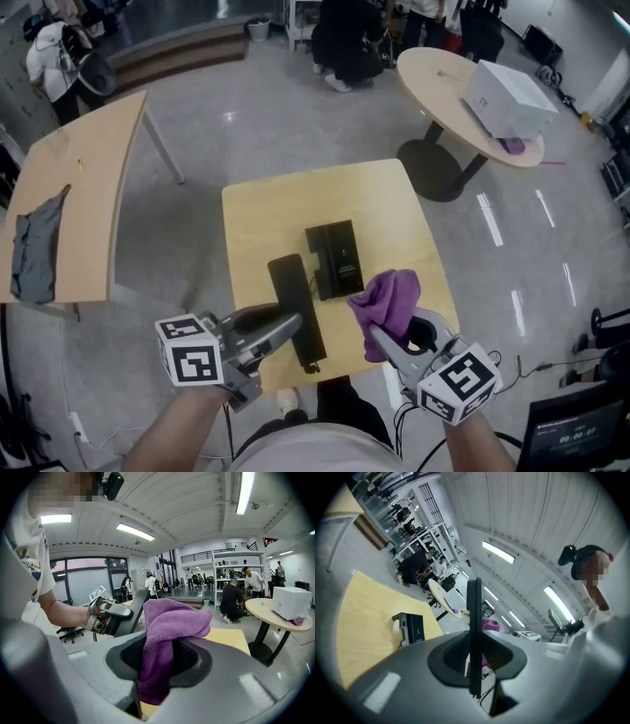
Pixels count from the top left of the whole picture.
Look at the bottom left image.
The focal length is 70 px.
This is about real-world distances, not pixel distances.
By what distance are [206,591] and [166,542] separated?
3.45m

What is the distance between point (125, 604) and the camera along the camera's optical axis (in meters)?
1.41

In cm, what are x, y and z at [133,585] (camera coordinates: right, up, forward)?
(-119.4, 51.3, 329.7)

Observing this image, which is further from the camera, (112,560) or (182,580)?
(182,580)

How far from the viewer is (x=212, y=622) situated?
1.61 m

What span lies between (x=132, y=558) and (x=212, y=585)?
206.92 inches

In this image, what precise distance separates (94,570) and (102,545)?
1.00 m

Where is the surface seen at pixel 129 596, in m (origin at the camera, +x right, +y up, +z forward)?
(-1.073, 0.011, 2.518)

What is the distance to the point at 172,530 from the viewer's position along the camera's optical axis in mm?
2052

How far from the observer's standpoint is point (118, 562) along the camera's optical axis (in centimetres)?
299.2

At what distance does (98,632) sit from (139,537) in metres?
3.15

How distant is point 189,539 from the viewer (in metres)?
2.49

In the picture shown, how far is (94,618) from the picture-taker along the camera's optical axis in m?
0.17

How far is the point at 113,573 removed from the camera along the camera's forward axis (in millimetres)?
2830

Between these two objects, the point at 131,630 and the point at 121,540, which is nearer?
the point at 131,630

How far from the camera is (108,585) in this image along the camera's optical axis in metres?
2.71

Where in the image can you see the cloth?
[170, 625]

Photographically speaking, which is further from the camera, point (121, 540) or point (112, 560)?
point (112, 560)
